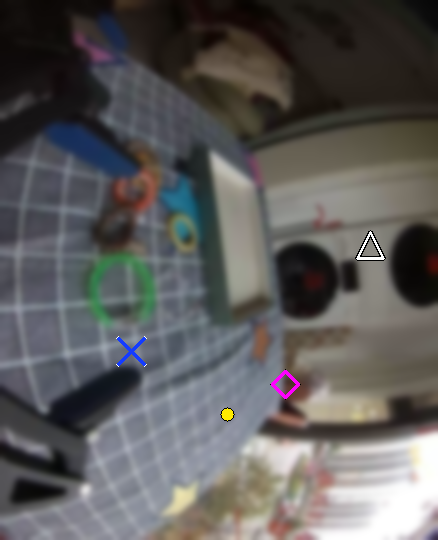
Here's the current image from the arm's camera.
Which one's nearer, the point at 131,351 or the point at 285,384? That would be the point at 131,351.
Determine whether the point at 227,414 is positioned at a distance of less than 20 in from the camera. Yes
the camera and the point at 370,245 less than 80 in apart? Yes
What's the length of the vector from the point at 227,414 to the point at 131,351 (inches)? Close to 9.8 in.
